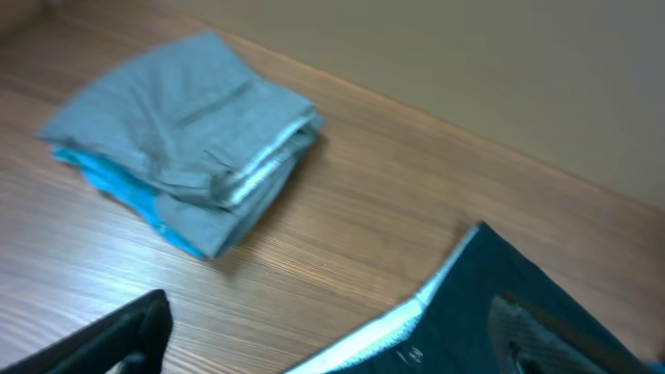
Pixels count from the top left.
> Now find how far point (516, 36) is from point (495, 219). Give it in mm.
281 millimeters
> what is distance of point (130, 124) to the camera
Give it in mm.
385 millimeters
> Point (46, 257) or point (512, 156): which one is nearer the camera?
Point (46, 257)
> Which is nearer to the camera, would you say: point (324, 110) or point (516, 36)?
Point (516, 36)
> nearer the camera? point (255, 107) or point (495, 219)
Point (255, 107)
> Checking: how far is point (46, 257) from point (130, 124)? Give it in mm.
176 millimeters
